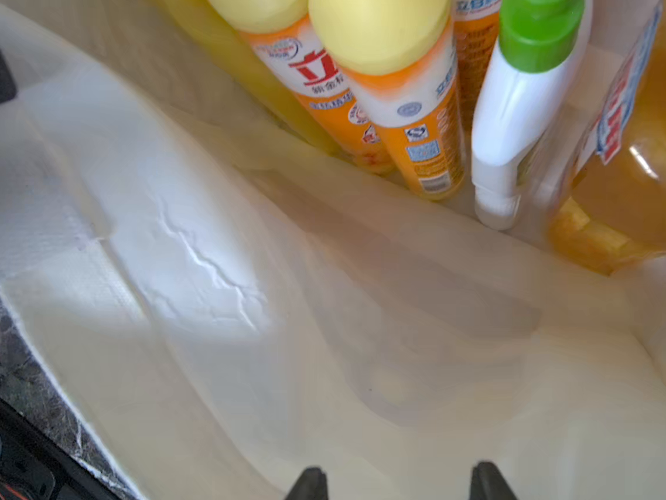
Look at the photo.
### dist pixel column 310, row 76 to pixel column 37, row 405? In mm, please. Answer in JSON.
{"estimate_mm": 439}

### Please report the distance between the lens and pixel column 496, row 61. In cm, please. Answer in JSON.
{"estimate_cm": 15.7}

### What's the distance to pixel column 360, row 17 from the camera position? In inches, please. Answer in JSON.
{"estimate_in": 5.4}

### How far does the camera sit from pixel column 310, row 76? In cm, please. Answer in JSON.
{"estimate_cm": 20.2}

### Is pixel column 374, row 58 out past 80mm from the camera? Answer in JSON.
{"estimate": true}

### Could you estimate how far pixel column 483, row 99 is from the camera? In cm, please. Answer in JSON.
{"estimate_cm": 17.1}

